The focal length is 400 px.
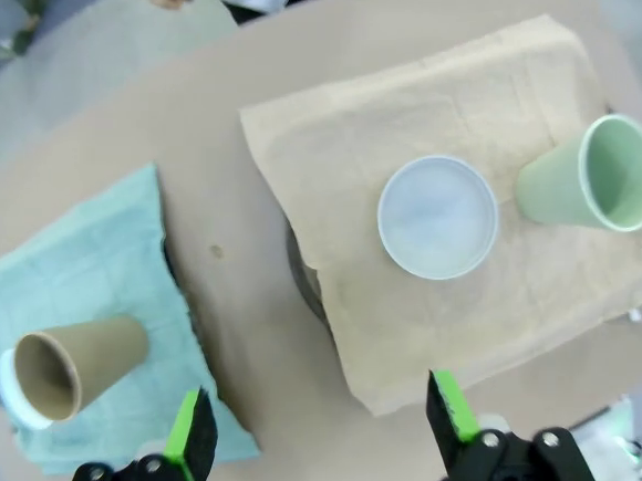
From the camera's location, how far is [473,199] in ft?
1.242

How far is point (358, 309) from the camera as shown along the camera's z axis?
418 mm

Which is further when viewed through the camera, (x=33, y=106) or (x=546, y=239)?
(x=33, y=106)

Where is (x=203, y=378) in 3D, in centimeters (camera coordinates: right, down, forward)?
(-12.7, 15.1, 40.6)

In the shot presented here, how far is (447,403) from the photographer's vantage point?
111 mm

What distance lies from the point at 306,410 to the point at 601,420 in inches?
17.57

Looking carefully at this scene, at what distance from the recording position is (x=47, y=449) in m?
0.409

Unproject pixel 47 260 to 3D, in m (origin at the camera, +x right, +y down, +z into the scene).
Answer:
(-0.327, 0.024, 0.403)

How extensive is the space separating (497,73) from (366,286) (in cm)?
28.7

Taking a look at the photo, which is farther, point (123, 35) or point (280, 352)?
point (123, 35)

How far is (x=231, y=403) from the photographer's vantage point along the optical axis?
1.412 feet

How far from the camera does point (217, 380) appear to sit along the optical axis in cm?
42.9

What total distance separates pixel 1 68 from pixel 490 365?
1.947 m

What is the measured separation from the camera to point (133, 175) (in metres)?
0.411

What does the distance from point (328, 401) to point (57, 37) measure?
163.9 centimetres

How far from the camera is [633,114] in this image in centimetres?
42.3
